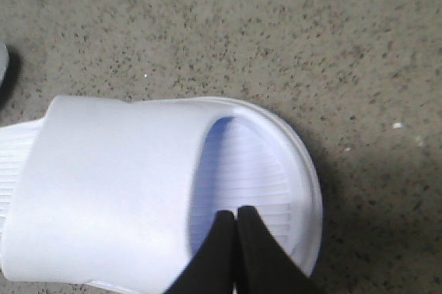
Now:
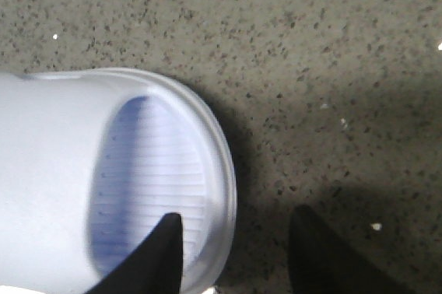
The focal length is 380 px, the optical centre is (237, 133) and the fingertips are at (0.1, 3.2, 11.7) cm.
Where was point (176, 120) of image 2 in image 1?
[259, 137]
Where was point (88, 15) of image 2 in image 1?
[175, 57]
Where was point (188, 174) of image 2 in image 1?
[273, 185]
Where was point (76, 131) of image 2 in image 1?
[177, 143]
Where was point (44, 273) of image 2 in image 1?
[147, 267]
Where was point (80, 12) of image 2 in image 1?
[168, 55]
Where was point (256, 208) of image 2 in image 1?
[335, 222]
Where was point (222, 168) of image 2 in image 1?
[307, 176]
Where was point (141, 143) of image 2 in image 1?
[226, 160]
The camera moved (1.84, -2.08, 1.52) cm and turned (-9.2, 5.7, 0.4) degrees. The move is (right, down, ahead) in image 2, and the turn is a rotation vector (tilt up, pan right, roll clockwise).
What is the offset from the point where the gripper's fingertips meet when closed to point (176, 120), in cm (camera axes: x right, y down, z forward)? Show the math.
In image 1: (259, 137)
Lens distortion: small
Corrected for the turn = (259, 137) rotated by (9.2, -5.7, -0.4) degrees = (221, 75)
Parallax in x = 221 - 176 = 45 px
Pixels from centre = 221 - 237 = -16 px
Depth = (focal length · move right - pixels from centre · move ahead) / parallax = (380 · 1.84 - (-16) · 1.52) / 45 = (699.2 - (-24.32)) / 45 = 723.52 / 45 = 16.1 cm
Right of the camera = (x - centre x) · depth / focal length = (176 - 237) · 16.1 / 380 = -2.6 cm
Down from the camera = (y - centre y) · depth / focal length = (120 - 133) · 16.1 / 380 = -0.6 cm
From the fingertips = (right, down, depth) - fingertips = (-2.6, -0.6, 16.1) - (0.1, 3.2, 11.7) = (-2.7, -3.8, 4.4) cm
Would closing now pinch that exact spot? no
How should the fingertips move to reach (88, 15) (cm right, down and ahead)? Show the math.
In image 1: (175, 57)
Lens distortion: small
Corrected for the turn = (175, 57) rotated by (9.2, -5.7, -0.4) degrees = (131, -11)
Parallax in x = 131 - 88 = 43 px
Pixels from centre = 131 - 237 = -106 px
Depth = (focal length · move right - pixels from centre · move ahead) / parallax = (380 · 1.84 - (-106) · 1.52) / 43 = (699.2 - (-161.12)) / 43 = 860.32 / 43 = 20.0 cm
Right of the camera = (x - centre x) · depth / focal length = (88 - 237) · 20.0 / 380 = -7.8 cm
Down from the camera = (y - centre y) · depth / focal length = (15 - 133) · 20.0 / 380 = -6.2 cm
From the fingertips = (right, down, depth) - fingertips = (-7.8, -6.2, 20.0) - (0.1, 3.2, 11.7) = (-7.9, -9.4, 8.3) cm
Would closing now pinch that exact spot? no
